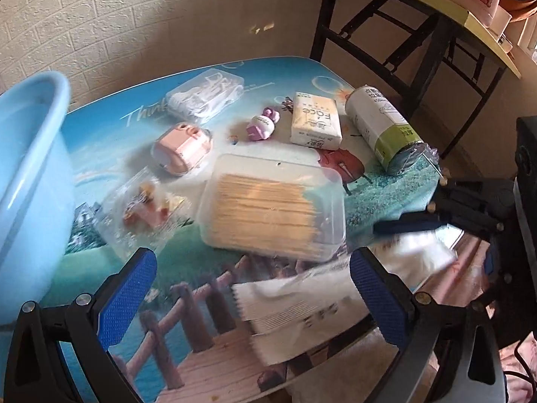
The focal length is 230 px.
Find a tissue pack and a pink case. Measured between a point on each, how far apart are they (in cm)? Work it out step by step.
Tissue pack: at (316, 121), depth ≈ 20.8 cm
Pink case: at (182, 149), depth ≈ 17.2 cm
Gap across the image ≈ 11.8 cm
Depth gap = 20.8 - 17.2 = 3.6 cm
Straight-line distance = √(gap across the image² + depth gap²) = √(11.8² + 3.6²) = 12.3 cm
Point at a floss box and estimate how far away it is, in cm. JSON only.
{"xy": [205, 96], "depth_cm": 22.5}
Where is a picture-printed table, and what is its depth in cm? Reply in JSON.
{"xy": [197, 360], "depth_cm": 10.8}
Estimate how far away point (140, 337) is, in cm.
11.1
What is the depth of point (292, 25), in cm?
67.0
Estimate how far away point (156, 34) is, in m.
0.535
